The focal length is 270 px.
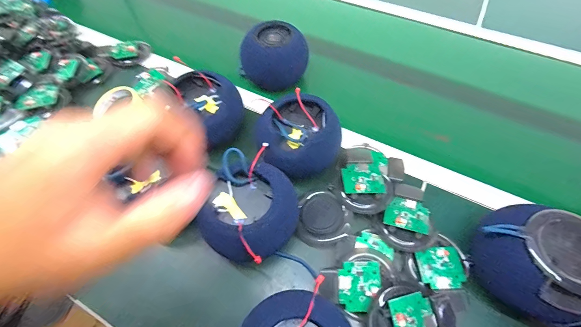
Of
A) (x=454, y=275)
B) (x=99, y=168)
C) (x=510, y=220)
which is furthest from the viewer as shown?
(x=454, y=275)

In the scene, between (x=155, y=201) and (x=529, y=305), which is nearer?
(x=155, y=201)

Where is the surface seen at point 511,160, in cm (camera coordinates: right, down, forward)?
(43.1, -0.6, 53.2)

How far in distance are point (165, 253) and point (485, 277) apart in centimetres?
45.3

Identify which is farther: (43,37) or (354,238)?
(43,37)

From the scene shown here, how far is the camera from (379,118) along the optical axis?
577 mm

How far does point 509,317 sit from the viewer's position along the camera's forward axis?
351 millimetres

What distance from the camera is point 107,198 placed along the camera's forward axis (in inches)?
5.66

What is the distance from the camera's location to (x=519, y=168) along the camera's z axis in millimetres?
533

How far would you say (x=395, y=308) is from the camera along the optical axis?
332 mm

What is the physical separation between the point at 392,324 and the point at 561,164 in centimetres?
45.7

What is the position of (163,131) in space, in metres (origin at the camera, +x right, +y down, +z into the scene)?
(-0.072, -0.018, 0.154)

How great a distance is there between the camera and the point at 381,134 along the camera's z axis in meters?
0.58

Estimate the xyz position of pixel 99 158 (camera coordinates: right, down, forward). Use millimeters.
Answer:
(-96, -3, 138)

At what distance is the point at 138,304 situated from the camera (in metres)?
0.38

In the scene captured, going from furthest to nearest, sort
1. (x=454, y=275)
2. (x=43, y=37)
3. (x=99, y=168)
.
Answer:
(x=43, y=37) → (x=454, y=275) → (x=99, y=168)

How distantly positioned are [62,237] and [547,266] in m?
0.43

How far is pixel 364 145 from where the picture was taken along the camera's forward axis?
491mm

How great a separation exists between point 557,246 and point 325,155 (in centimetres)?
29.2

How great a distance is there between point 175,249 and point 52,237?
304mm

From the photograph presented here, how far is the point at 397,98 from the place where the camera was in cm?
55.6

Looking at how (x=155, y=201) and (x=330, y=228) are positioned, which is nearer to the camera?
(x=155, y=201)

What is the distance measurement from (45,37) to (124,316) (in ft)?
1.97
